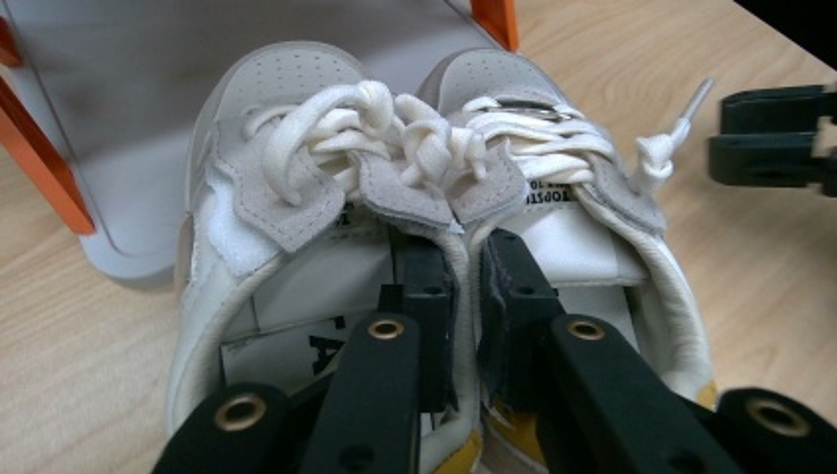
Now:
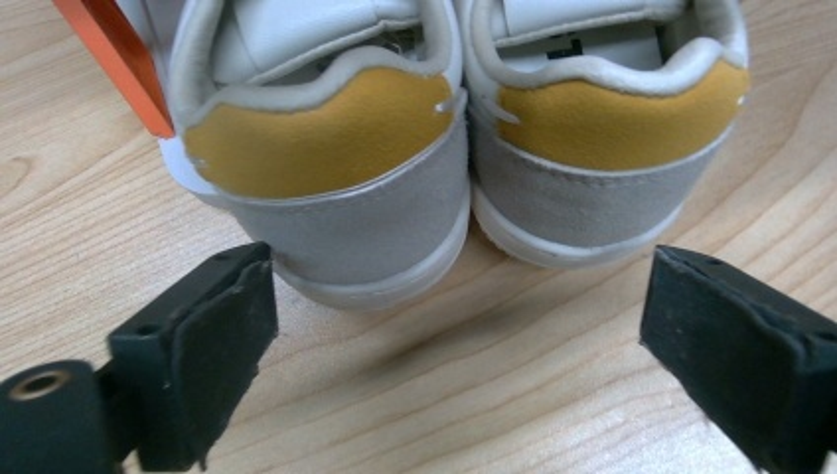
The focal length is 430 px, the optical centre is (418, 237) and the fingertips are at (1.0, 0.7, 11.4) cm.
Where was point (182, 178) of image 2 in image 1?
[104, 267]
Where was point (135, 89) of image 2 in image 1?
[61, 196]
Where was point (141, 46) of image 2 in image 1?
[61, 160]
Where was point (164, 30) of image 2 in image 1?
[79, 148]
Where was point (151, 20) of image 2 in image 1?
[67, 139]
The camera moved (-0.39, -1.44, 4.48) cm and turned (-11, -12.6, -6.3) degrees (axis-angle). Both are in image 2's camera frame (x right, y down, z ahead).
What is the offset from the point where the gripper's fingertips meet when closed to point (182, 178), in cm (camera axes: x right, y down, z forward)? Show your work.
Match in image 1: (104, 267)
Lens distortion: small
Corrected for the turn = (104, 267) rotated by (11, 12.6, 6.3) degrees = (231, 159)
Shift in x = 231 - 182 = 49 px
Pixels from centre = 231 - 418 = -187 px
Depth = (focal length * move right - pixels from centre * move ahead) / shift = (430 * (-0.39) - (-187) * 4.48) / 49 = (-167.7 - (-837.76)) / 49 = 670.06 / 49 = 13.7 cm
Right of the camera = (x - centre x) * depth / focal length = (182 - 418) * 13.7 / 430 = -7.5 cm
Down from the camera = (y - centre y) * depth / focal length = (178 - 237) * 13.7 / 430 = -1.9 cm
Offset = (right, down, depth) - fingertips = (-7.5, -1.9, 13.7) - (1.0, 0.7, 11.4) = (-8.5, -2.6, 2.3) cm
Between the fingers? no
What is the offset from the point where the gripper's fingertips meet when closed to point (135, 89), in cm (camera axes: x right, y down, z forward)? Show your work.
Match in image 1: (61, 196)
Lens distortion: small
Corrected for the turn = (61, 196) rotated by (11, 12.6, 6.3) degrees = (197, 91)
Shift in x = 197 - 135 = 62 px
Pixels from centre = 197 - 418 = -221 px
Depth = (focal length * move right - pixels from centre * move ahead) / shift = (430 * (-0.39) - (-221) * 4.48) / 62 = (-167.7 - (-990.08)) / 62 = 822.38 / 62 = 13.3 cm
Right of the camera = (x - centre x) * depth / focal length = (135 - 418) * 13.3 / 430 = -8.8 cm
Down from the camera = (y - centre y) * depth / focal length = (89 - 237) * 13.3 / 430 = -4.6 cm
Offset = (right, down, depth) - fingertips = (-8.8, -4.6, 13.3) - (1.0, 0.7, 11.4) = (-9.8, -5.3, 1.9) cm
Between the fingers? no
